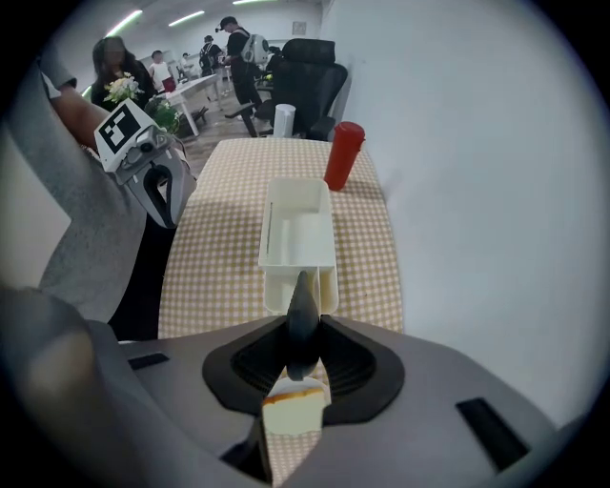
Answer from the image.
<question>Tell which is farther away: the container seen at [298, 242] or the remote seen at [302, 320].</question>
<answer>The container.</answer>
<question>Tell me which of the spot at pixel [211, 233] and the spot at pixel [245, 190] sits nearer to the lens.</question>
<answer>The spot at pixel [211, 233].</answer>
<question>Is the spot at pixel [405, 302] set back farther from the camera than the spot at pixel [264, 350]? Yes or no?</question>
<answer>Yes.</answer>
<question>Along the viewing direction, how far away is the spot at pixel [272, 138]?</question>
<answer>47.0 cm.</answer>
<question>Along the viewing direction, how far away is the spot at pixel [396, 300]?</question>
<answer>31.2 cm.</answer>
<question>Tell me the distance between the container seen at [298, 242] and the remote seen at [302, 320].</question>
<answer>24.9 cm.</answer>
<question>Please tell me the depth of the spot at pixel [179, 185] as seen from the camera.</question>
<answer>15.7 cm.</answer>
